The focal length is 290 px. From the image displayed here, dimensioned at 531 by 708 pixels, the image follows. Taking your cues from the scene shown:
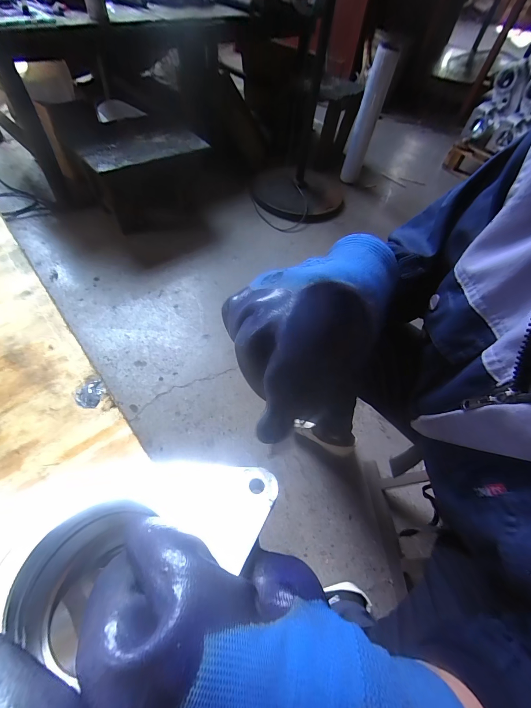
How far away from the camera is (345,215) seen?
1293 mm

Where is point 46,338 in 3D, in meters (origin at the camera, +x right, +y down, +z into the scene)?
(-0.212, -0.015, 0.280)

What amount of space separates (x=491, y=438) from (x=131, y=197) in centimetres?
117.1

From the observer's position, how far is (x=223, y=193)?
118.0 centimetres

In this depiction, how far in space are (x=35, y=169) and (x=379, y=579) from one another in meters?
1.936

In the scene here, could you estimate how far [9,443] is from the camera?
229 mm

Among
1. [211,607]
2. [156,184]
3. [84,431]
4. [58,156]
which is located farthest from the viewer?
[58,156]

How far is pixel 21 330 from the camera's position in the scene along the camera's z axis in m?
0.280

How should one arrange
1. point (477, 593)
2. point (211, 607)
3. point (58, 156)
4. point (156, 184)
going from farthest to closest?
point (58, 156)
point (156, 184)
point (477, 593)
point (211, 607)

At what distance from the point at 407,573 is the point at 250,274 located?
3.126 feet

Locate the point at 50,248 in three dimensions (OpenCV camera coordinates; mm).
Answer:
(-775, -379, 1041)

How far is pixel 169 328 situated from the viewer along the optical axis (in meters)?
0.890

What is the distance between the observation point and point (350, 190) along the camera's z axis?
139.5 centimetres

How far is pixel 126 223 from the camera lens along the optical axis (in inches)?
42.10

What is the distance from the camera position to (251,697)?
0.090 m

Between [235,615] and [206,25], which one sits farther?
[206,25]

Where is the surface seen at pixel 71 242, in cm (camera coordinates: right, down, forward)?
(-73.1, -42.1, 108.8)

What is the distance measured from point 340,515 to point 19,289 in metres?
0.722

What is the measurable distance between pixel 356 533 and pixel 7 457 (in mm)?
663

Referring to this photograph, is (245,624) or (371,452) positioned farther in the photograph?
(371,452)

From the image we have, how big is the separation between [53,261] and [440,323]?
120.1 cm

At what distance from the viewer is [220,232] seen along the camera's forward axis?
1.176 m

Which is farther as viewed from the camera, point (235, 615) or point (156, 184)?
point (156, 184)
